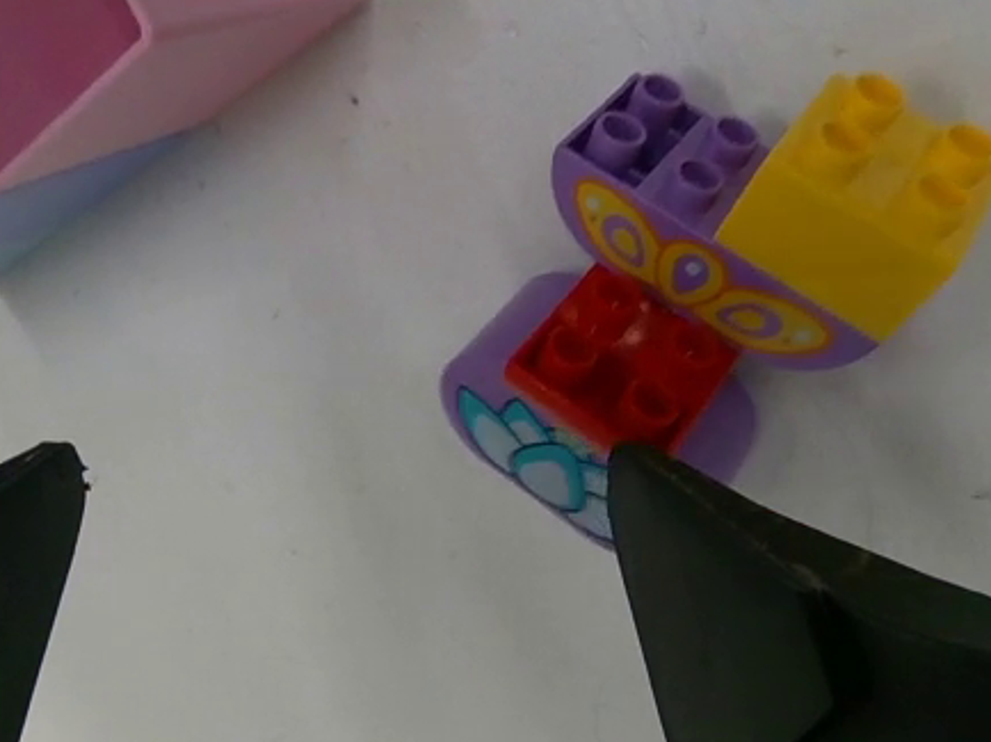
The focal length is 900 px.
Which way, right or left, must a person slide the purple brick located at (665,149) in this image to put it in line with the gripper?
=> Left.
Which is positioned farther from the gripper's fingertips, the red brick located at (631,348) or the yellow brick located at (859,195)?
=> The yellow brick.
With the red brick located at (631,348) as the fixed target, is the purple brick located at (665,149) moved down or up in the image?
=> Down.
